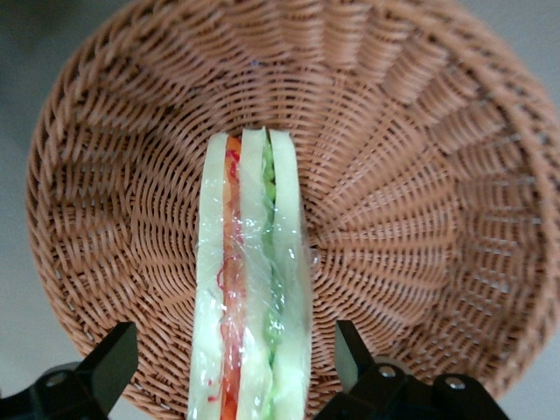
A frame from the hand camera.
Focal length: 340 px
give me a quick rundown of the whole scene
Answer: A wrapped sandwich with white bread and red and green filling sits in a round brown wicker basket. Two black gripper fingers reach in from the bottom edge, and the surface around the basket is plain grey.
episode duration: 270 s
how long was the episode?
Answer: The episode lasted 270 s.
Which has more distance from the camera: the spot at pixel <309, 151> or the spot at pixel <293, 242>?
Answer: spot at pixel <309, 151>
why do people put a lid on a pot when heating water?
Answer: A lid traps heat and steam, so the water boils faster.
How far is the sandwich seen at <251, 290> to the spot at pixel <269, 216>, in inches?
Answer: 1.3
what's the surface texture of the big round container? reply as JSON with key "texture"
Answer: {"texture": "woven"}
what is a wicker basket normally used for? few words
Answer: holding or carrying things
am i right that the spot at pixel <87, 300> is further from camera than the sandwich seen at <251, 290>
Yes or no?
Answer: yes
